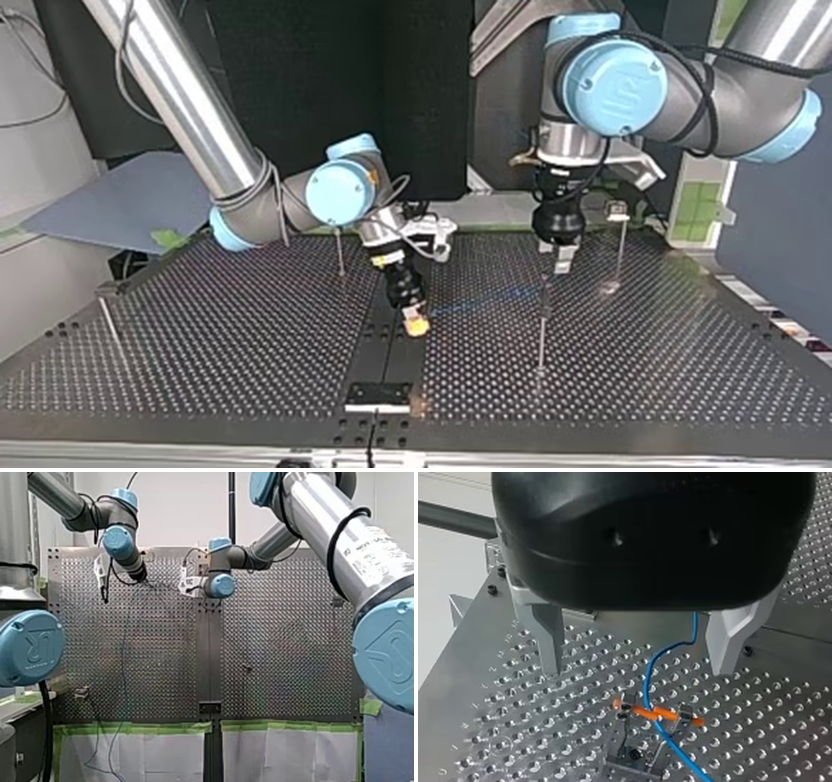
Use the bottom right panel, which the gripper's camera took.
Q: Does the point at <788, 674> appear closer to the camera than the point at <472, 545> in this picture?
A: Yes
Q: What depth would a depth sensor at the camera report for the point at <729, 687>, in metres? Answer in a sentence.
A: From the lens, the point at <729, 687> is about 0.415 metres away.
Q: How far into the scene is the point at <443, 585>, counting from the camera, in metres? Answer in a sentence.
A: The point at <443, 585> sits 1.449 metres from the camera.
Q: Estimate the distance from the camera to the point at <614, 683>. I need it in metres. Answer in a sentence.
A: The estimated depth of the point at <614, 683> from the camera is 0.395 metres.
